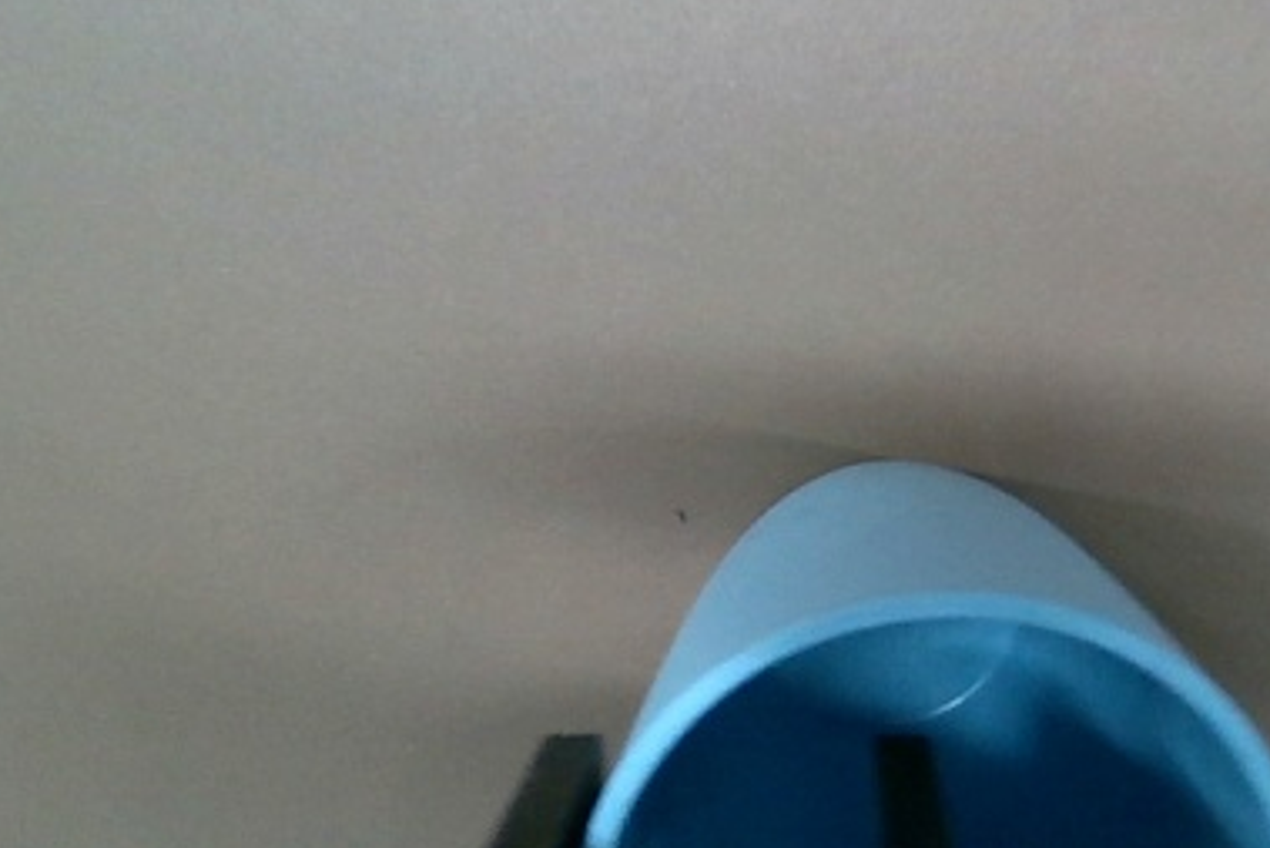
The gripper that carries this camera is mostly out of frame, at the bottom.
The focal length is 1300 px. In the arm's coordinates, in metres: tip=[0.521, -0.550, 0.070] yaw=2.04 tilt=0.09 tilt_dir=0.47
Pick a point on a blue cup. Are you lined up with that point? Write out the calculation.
Blue cup: pixel (889, 588)
Where the gripper would land: (758, 585)
Gap right in the image ~ 0.019 m
Gap up in the image ~ 0.037 m
Image right, in the arm's axes = (cos(yaw), sin(yaw)) = (cos(2.04), sin(2.04)) = (-0.452, 0.892)
Image up, in the arm's axes = (-sin(yaw), cos(yaw)) = (-0.892, -0.452)
Move = gap right * image right + gap up * image up = 0.019 * (-0.452, 0.892) + 0.037 * (-0.892, -0.452) = (-0.042, 0.000) m
New position = tip + move = (0.521, -0.550) + (-0.042, 0.000) = (0.479, -0.550) m
Length of the move = sqrt((-0.042)**2 + 0.000**2) = 0.042 m
Lined up (within 0.02 m)? 0.042 >= 0.02, so no
